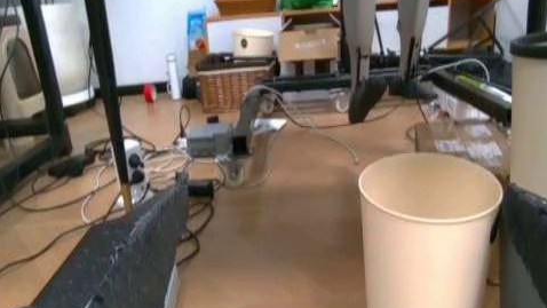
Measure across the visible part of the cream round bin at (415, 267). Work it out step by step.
Real size ≈ 18.4 cm
Edges: (365, 267), (486, 267)
Apparent size = 486 - 365 = 121 px
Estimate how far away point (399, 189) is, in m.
0.706
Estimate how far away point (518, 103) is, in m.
0.480
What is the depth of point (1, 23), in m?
1.834
